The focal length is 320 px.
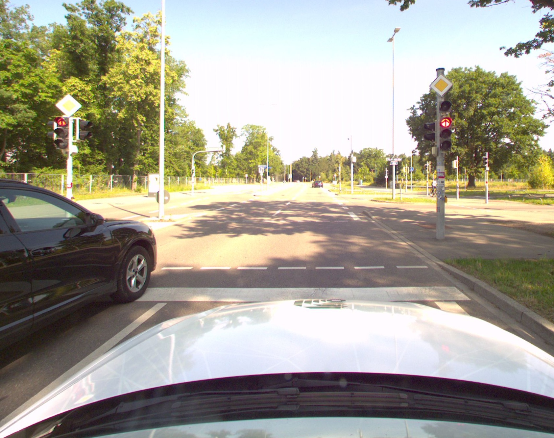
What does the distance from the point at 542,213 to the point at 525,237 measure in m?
8.21

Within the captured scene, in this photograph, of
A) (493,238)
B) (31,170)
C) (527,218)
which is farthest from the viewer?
(31,170)

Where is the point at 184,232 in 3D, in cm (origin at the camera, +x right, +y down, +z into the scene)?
(-269, 35, 1004)

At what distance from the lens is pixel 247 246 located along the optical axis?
7664 mm

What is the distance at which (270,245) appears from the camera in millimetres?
7712

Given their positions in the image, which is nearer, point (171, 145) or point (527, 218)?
point (527, 218)

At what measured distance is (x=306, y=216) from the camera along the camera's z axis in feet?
44.5

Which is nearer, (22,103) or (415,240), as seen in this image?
(415,240)

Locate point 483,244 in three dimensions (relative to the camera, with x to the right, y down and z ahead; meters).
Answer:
(4.66, 0.58, 6.78)

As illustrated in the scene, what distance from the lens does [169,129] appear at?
201ft

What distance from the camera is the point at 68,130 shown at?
33844 millimetres

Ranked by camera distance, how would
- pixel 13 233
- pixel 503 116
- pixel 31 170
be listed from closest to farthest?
1. pixel 13 233
2. pixel 31 170
3. pixel 503 116

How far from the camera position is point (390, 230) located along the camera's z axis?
9.16 meters

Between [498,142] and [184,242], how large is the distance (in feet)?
160

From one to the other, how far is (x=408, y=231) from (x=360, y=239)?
1895 millimetres

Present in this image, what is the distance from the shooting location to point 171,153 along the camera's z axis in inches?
2135

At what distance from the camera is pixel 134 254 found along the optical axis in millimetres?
4498

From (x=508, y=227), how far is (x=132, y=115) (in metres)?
33.6

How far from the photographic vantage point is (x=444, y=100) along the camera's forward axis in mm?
7234

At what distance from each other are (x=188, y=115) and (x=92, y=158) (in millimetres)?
21540

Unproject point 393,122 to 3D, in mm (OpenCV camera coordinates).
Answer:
(8602, -6904, 21932)

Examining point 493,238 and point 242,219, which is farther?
point 242,219

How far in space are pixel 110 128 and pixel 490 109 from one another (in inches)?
1910
